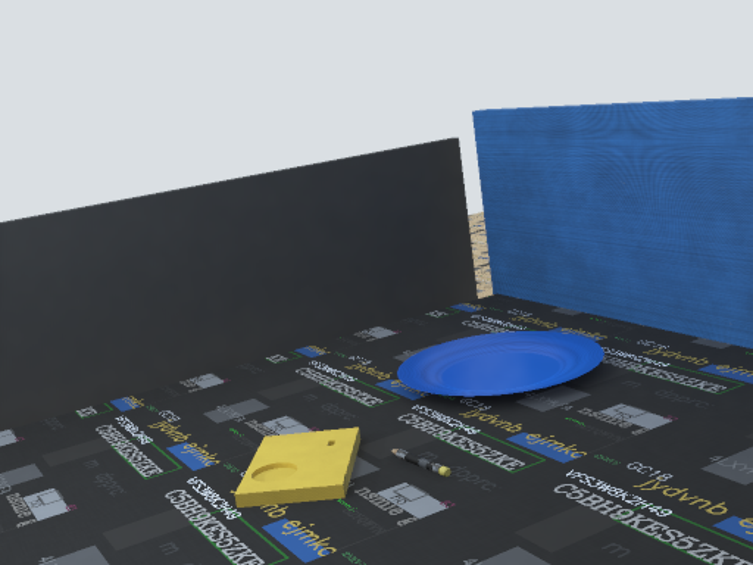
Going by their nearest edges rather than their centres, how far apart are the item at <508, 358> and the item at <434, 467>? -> Approx. 12.8 cm
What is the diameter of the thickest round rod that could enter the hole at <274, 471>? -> Approx. 4.6 cm
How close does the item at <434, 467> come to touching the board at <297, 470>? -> Approx. 3.6 cm
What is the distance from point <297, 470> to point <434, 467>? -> Approx. 13.3 cm
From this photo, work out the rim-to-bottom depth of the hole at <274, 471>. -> Approx. 0.6 cm
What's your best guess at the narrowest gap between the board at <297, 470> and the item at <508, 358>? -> Approx. 10.9 cm
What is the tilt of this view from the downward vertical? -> Approx. 78°
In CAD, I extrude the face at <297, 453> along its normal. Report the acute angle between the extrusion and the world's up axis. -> Approx. 0°
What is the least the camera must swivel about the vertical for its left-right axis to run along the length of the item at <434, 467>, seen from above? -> Approx. 55°
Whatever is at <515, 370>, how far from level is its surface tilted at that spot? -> Approx. 0°
